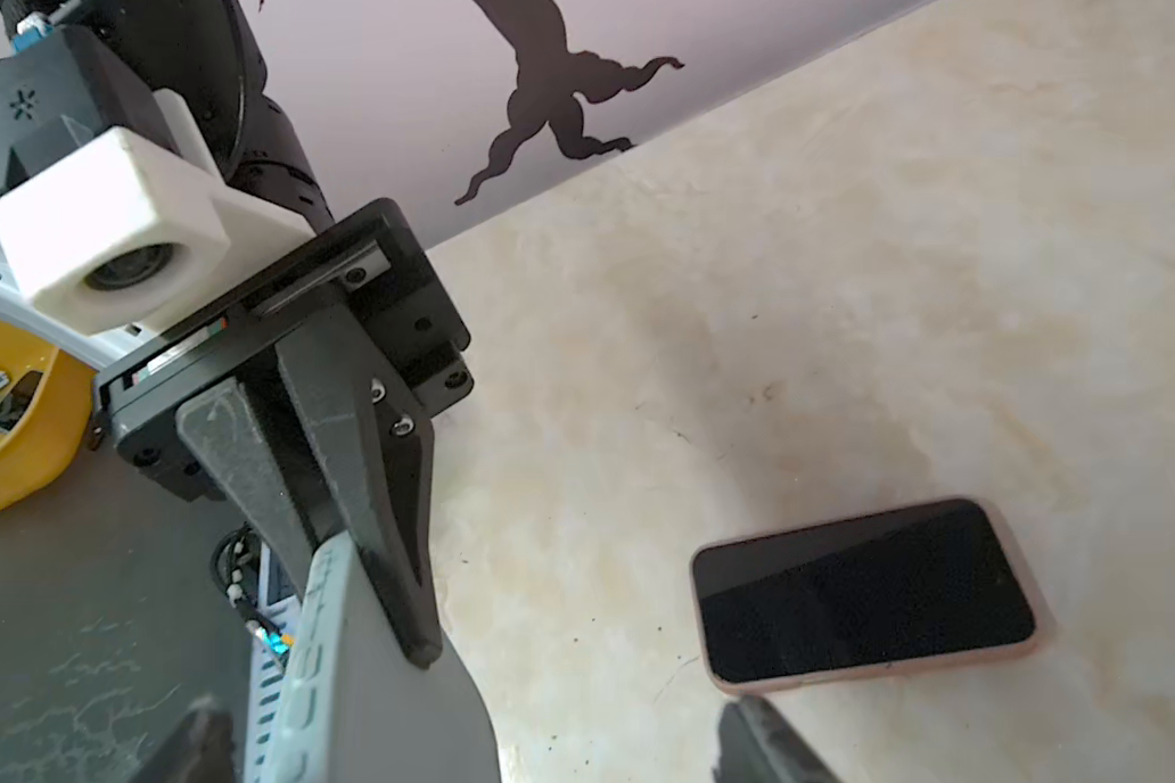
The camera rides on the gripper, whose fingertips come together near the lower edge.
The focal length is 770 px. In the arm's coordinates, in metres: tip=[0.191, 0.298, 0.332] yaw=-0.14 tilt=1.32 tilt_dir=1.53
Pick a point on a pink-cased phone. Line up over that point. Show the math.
Pink-cased phone: at (864, 596)
Spot straight below the gripper: below the picture
Offset right in the picture: about 0.088 m
Offset up in the picture: about 0.150 m
Picture right, in the arm's axes = (cos(yaw), sin(yaw)) = (cos(-0.14), sin(-0.14)) = (0.990, -0.140)
Picture up, in the arm's axes = (-sin(yaw), cos(yaw)) = (0.140, 0.990)
Move = offset right * picture right + offset up * picture up = 0.088 * (0.990, -0.140) + 0.150 * (0.140, 0.990) = (0.108, 0.136) m
New position = tip + move = (0.191, 0.298) + (0.108, 0.136) = (0.299, 0.434) m
Length of the move = sqrt(0.108^2 + 0.136^2) = 0.174 m
Lined up already (within 0.02 m)? 0.174 >= 0.02, so no
